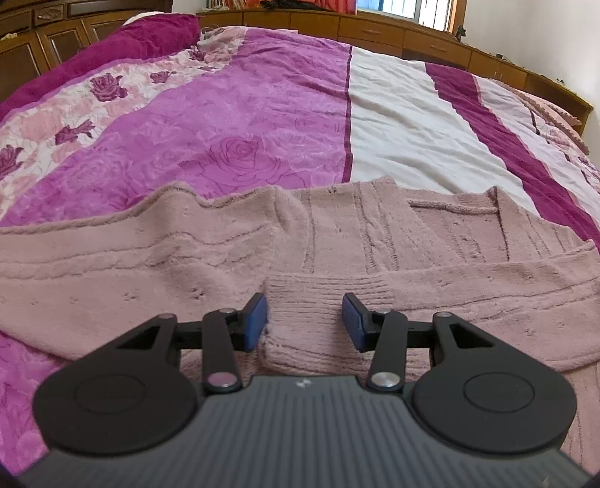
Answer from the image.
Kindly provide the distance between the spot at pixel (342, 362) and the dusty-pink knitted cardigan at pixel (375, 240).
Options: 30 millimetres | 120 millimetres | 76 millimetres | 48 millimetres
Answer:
120 millimetres
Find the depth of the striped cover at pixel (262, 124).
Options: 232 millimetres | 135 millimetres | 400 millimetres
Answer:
400 millimetres
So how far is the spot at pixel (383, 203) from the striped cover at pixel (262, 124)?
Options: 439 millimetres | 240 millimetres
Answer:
240 millimetres
